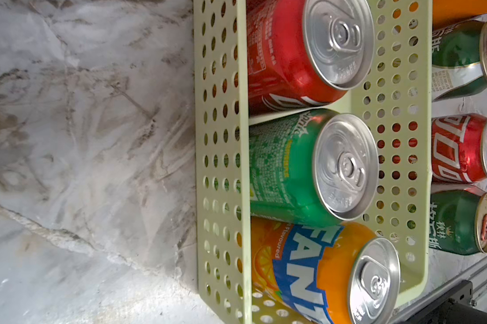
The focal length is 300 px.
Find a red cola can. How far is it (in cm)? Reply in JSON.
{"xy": [311, 30], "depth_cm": 14.6}
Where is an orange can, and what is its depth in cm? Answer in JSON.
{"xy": [329, 271], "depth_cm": 16.8}
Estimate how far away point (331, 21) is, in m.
0.153
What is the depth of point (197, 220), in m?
0.240
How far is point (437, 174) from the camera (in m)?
0.302
